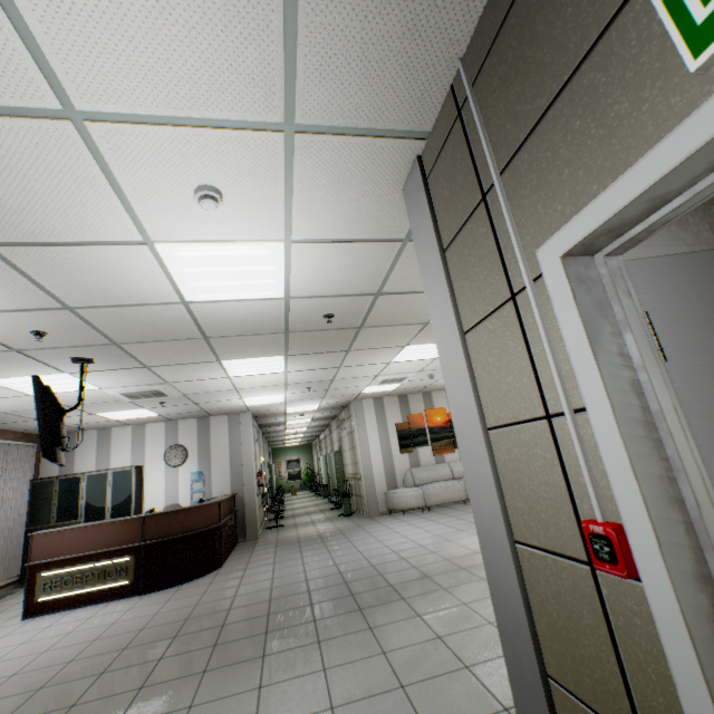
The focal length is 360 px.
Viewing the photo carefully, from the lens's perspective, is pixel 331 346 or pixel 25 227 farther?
pixel 331 346

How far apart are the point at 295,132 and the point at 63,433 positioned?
179 inches

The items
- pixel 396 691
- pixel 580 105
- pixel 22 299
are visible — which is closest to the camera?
pixel 580 105

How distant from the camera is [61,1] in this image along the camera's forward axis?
1.29m

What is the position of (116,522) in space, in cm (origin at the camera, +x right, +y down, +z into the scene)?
(-397, 274, 590)

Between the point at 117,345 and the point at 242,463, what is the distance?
6.10 metres

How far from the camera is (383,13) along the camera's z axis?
1471 mm

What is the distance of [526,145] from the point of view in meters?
1.33

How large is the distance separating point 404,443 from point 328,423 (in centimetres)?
587

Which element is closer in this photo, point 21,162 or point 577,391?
point 577,391

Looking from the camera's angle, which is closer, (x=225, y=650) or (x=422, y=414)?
(x=225, y=650)

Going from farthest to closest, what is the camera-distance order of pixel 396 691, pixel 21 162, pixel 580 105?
pixel 396 691, pixel 21 162, pixel 580 105

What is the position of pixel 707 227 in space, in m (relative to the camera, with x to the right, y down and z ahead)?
(2.58, -0.95, 2.62)

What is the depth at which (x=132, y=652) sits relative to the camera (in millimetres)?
3711

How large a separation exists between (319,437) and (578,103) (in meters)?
21.2

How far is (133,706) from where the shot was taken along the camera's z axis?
2.75 m

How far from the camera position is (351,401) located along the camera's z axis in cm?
1081

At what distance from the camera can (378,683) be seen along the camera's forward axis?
8.48ft

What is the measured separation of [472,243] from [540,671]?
1870 millimetres

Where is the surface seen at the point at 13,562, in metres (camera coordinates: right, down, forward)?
(-7.21, 4.32, 7.50)

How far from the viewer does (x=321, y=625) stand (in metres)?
3.66

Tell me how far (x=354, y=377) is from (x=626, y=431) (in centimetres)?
691

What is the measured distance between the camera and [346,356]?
245 inches
